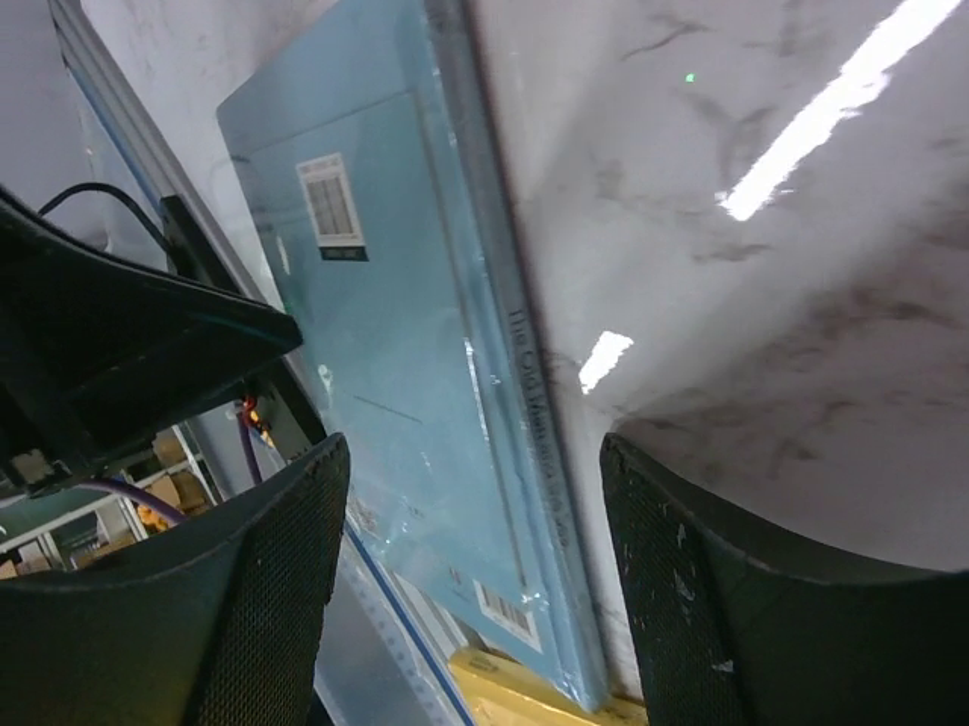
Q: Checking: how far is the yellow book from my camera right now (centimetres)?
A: Along the camera's viewing axis, the yellow book is 22.9cm out.
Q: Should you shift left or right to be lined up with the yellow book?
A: The lateral correction needed for the yellow book is to the right.
